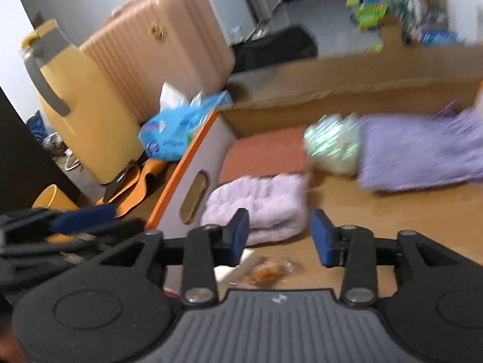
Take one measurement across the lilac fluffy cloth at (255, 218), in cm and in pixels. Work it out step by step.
Physical span ≈ 6.7 cm
Edges: (253, 177), (257, 244)
Apparent span = √((257 - 253)² + (244 - 177)²) = 67 px
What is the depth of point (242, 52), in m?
1.123
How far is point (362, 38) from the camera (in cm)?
236.3
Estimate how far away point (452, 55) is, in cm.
39.4
